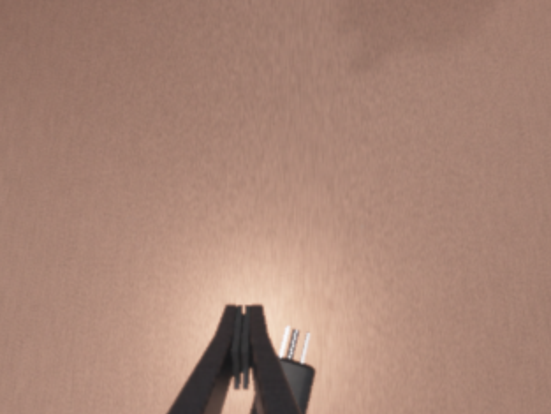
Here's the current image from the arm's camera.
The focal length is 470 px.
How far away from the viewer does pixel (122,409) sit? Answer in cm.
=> 28.9 cm
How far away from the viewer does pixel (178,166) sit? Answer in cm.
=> 33.0 cm
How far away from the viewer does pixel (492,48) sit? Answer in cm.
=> 36.7 cm
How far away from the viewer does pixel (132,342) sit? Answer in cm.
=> 29.9 cm
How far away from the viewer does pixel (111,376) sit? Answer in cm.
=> 29.3 cm
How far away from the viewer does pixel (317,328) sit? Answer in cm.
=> 30.7 cm
